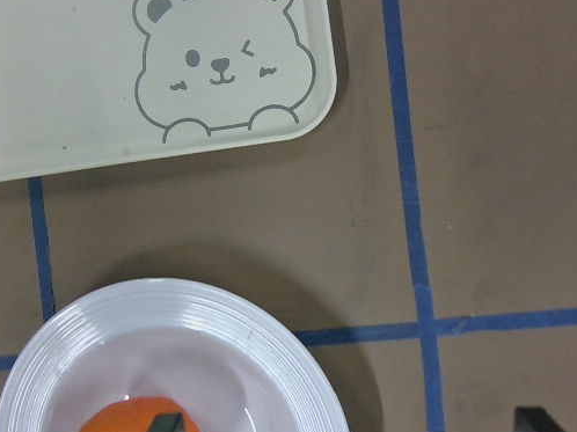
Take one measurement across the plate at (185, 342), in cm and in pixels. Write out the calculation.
True span ≈ 20.5 cm
Opposite edges: (2, 392), (333, 392)
Span in pixels = 333 − 2 = 331 px
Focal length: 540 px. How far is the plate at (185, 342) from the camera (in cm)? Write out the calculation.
Distance = focal length × true span ÷ span in pixels = 540 × 20.5 ÷ 331 = 33.4 cm
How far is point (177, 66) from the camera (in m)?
0.338
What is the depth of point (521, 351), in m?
0.319
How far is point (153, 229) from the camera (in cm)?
34.7
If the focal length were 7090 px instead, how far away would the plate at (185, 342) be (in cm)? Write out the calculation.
Distance = focal length × true span ÷ span in pixels = 7090 × 20.5 ÷ 331 = 439.1 cm
